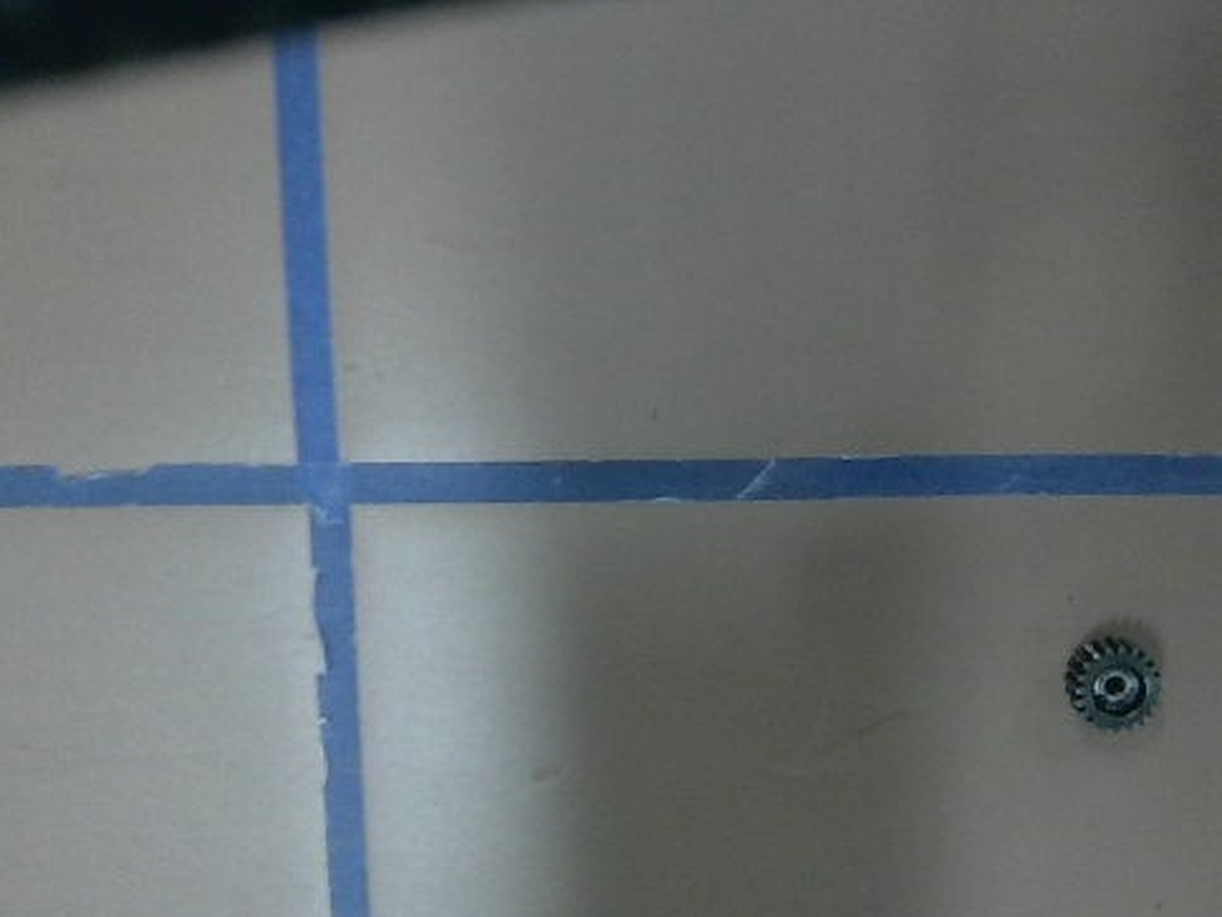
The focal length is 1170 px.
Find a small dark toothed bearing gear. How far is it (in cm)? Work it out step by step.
Pixel: (1112, 680)
Edges: (1066, 682), (1160, 682)
Size in the image = 1160 - 1066 = 94 px
Actual size ~ 2.3 cm
Depth = focal length * actual size / size in the image = 1170 * 2.3 / 94 = 28.6 cm
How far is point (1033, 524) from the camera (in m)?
0.286
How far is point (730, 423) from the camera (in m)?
0.281
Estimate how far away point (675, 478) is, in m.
0.283
